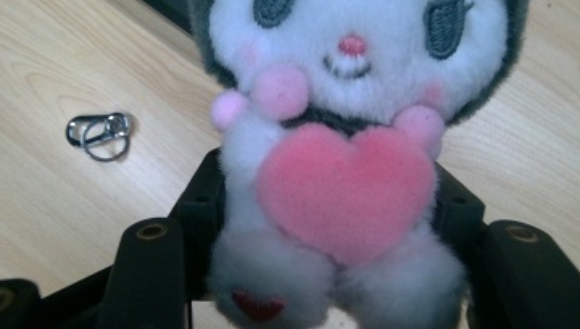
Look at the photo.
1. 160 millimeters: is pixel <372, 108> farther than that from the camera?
No.
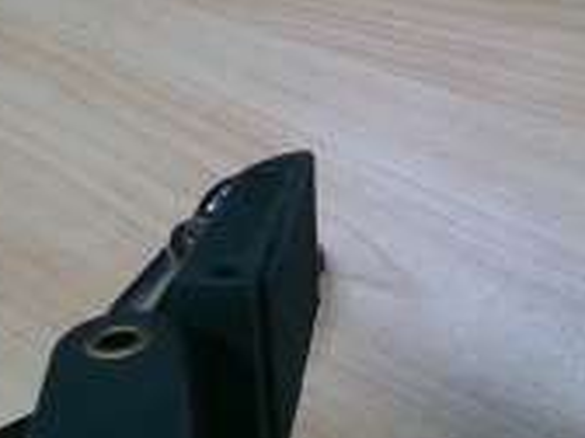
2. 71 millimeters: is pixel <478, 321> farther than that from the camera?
Yes.
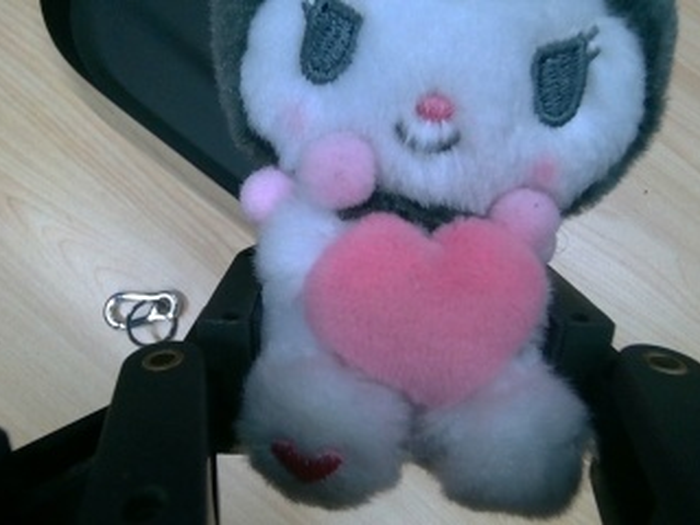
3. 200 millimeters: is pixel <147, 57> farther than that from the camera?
Yes.
